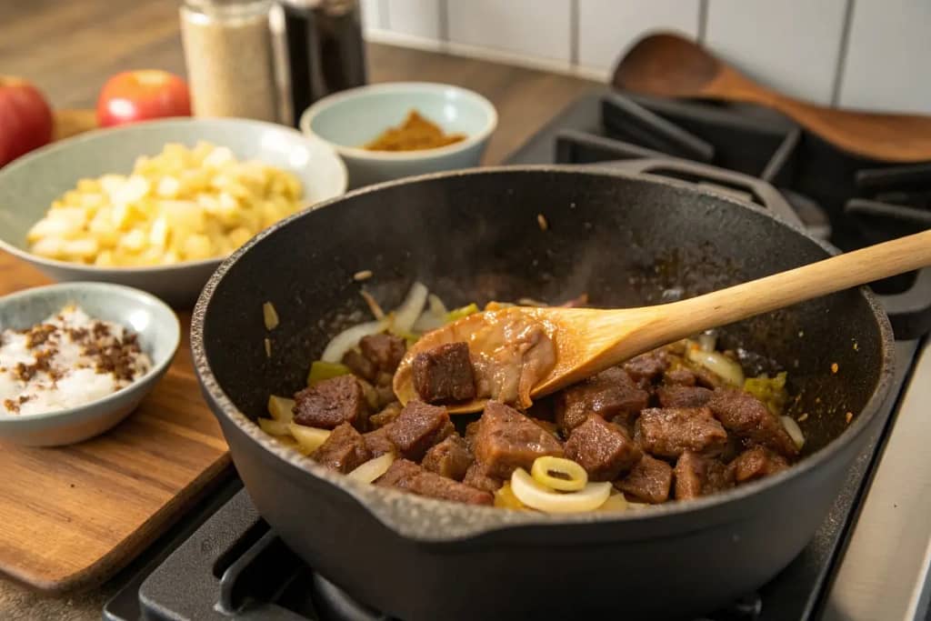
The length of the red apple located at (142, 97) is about 6 centimeters.
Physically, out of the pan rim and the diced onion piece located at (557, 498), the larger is the pan rim.
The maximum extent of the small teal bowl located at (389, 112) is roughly 13 centimeters.
